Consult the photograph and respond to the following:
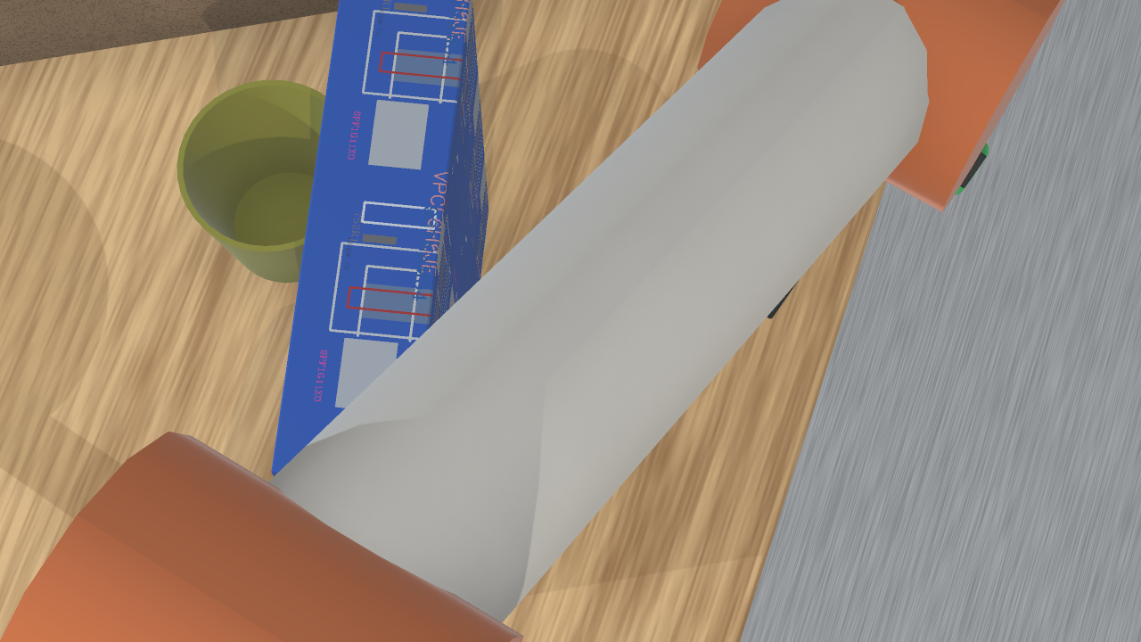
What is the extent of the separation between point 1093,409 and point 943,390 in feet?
0.425

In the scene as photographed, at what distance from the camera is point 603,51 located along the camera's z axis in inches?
49.85

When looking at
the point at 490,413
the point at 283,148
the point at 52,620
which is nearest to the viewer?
the point at 52,620

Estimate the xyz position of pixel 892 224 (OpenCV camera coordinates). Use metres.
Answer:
(0.285, -0.085, 2.035)

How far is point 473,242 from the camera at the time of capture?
1.146 m

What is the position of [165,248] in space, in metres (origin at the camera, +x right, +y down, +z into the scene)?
(-0.216, -0.039, 1.230)

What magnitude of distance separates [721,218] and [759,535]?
589 millimetres

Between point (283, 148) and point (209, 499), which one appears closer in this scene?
point (209, 499)

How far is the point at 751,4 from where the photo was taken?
2.326ft

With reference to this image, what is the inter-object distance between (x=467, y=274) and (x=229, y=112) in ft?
0.512

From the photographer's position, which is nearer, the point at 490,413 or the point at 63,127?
the point at 490,413

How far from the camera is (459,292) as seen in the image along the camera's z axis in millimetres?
1081

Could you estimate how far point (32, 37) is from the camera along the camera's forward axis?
1.235 m

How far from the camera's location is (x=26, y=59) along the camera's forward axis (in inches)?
49.55

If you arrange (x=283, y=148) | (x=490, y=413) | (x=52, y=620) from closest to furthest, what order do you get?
(x=52, y=620), (x=490, y=413), (x=283, y=148)

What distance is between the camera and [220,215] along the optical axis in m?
1.206

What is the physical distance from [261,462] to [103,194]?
0.569ft

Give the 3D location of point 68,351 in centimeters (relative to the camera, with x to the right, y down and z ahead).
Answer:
(-26.4, 1.6, 121.2)

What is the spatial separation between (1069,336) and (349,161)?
118.0cm

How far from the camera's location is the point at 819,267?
1.230 m

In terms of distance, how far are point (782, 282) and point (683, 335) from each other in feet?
0.181

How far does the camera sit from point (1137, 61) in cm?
208.3
